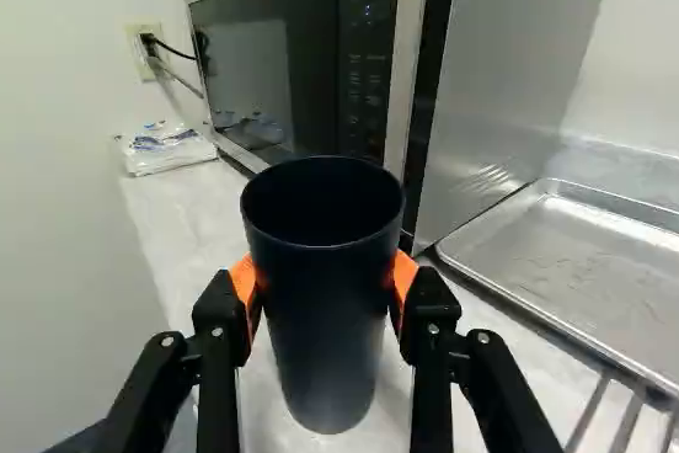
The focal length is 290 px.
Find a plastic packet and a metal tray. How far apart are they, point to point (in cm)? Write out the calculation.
Plastic packet: at (167, 147), depth ≈ 59.9 cm
Metal tray: at (607, 254), depth ≈ 34.6 cm
Offset across the image ≈ 68.3 cm
Depth offset = 59.9 − 34.6 = 25.3 cm
Straight-line distance = √(offset across the image² + depth offset²) = √(68.3² + 25.3²) = 72.8 cm
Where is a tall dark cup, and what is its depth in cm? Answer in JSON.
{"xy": [327, 329], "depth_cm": 13.0}
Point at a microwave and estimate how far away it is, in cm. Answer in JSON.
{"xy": [299, 57], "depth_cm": 30.0}
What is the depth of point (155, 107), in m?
0.663
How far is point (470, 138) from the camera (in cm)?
28.3
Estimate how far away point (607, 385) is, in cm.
21.5
